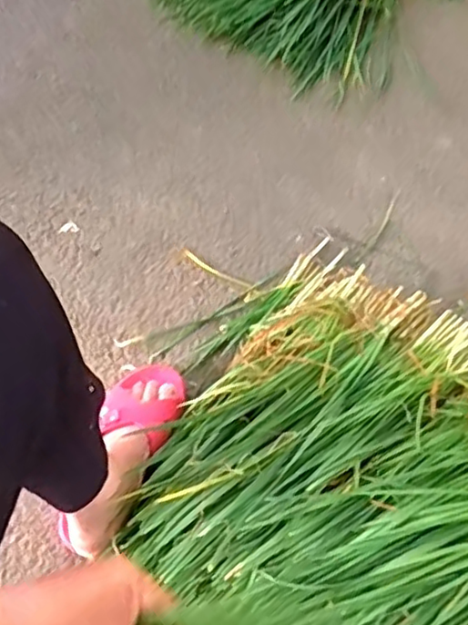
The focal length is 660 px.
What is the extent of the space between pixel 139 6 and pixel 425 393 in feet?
3.580

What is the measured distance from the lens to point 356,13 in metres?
1.327

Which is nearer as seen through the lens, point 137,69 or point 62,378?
point 62,378

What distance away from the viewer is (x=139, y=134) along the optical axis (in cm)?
116.8

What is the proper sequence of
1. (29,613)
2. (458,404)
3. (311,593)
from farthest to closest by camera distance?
(458,404) > (311,593) > (29,613)

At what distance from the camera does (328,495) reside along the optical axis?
688 mm

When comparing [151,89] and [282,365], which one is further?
[151,89]

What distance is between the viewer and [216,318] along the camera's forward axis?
952 mm

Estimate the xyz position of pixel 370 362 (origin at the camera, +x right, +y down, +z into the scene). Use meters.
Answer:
(0.159, 0.058, 0.787)

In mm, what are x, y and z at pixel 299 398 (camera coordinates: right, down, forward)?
(73, 97, 753)

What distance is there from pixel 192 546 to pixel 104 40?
3.594 ft

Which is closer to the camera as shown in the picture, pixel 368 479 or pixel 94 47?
pixel 368 479

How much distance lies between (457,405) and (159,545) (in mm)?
351

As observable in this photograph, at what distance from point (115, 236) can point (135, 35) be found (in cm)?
55.8

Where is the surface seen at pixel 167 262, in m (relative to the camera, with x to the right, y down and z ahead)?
(-0.104, -0.077, 1.011)

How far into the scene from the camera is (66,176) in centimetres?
112.1

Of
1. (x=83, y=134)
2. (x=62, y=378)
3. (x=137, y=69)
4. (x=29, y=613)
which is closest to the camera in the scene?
(x=29, y=613)

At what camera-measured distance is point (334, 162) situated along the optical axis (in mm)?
1141

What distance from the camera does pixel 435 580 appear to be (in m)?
0.645

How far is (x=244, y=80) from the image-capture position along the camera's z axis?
4.099ft

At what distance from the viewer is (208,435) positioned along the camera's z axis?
0.740 metres

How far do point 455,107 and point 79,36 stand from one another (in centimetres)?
78.0

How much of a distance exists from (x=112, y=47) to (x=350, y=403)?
962 mm
